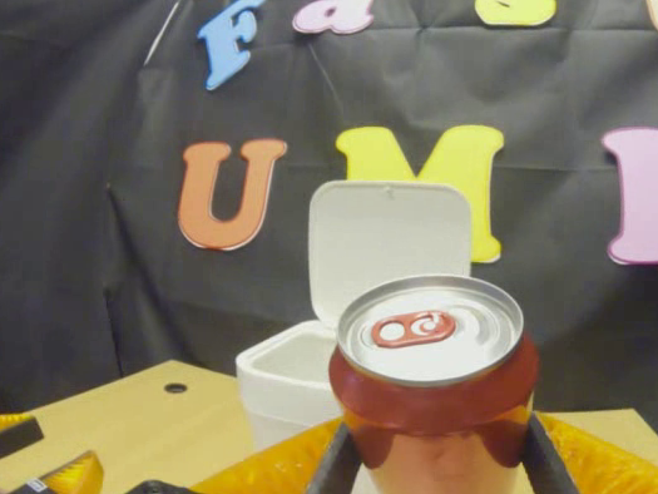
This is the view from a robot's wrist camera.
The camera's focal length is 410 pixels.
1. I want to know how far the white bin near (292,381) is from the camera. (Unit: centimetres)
approximately 29.0 centimetres
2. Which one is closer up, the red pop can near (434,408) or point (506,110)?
the red pop can near (434,408)
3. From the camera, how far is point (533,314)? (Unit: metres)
approximately 0.657 metres
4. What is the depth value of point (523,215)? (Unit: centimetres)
approximately 67.7 centimetres
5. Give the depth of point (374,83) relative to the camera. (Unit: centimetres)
approximately 81.8 centimetres
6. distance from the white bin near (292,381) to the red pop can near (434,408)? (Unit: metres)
approximately 0.217 metres
